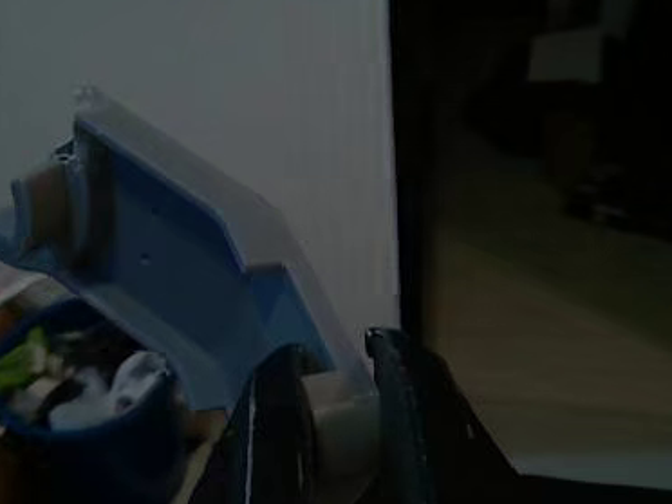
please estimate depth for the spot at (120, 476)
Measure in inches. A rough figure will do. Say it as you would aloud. Thirty-nine inches.
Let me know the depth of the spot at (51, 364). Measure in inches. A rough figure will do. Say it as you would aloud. Forty inches.
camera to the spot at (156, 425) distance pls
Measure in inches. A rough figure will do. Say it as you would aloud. Forty inches.
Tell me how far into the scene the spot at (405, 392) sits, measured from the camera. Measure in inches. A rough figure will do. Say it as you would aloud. Three inches.
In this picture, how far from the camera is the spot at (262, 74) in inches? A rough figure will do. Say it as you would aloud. Thirty-five inches.
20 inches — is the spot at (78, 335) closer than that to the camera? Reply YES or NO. NO.
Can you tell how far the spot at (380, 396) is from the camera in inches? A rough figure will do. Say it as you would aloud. Four inches.
